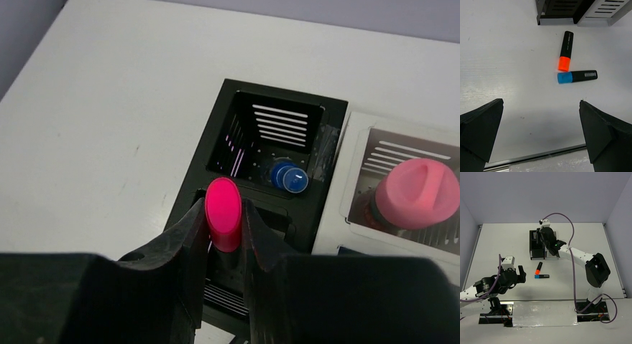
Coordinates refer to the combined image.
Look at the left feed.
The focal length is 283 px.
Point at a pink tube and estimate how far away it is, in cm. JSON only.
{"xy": [417, 194], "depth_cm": 16.5}
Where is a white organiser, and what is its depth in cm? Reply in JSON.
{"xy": [346, 194], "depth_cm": 19.8}
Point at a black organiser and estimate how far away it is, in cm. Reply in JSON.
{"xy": [215, 143], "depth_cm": 23.3}
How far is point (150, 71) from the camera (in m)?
0.443
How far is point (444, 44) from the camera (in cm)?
36.5
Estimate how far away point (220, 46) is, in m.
0.433
